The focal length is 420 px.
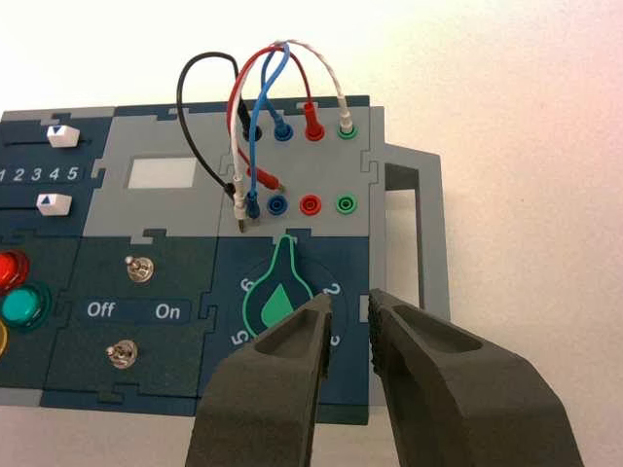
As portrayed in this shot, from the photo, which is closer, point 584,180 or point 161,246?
point 161,246

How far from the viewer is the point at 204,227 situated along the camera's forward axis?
28.1 cm

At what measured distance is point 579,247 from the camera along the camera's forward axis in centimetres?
32.0

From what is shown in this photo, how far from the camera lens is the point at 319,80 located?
0.42 metres

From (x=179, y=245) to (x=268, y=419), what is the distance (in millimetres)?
225

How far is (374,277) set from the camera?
0.825ft

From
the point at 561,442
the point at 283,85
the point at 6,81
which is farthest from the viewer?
the point at 6,81

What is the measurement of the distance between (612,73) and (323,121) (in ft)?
0.95

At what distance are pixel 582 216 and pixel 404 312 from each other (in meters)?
0.29

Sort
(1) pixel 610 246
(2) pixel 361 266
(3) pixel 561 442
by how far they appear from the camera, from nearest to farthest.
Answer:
1. (3) pixel 561 442
2. (2) pixel 361 266
3. (1) pixel 610 246

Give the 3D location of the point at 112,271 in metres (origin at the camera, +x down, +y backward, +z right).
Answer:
(0.026, -0.279, -0.132)

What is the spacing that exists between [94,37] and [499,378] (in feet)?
1.84

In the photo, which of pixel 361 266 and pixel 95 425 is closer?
pixel 361 266

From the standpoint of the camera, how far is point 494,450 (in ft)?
0.23

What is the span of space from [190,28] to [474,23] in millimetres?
309

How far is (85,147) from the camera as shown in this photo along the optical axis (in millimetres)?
319

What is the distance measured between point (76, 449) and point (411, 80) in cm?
43.1

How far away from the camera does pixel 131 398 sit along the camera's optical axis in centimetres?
25.0

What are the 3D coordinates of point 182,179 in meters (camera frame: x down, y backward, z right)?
(-0.039, -0.297, -0.091)

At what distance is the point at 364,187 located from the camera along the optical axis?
0.895ft

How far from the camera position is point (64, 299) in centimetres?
27.8

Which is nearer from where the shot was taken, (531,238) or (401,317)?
(401,317)

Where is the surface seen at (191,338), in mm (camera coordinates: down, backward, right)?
(64, -256, -73)
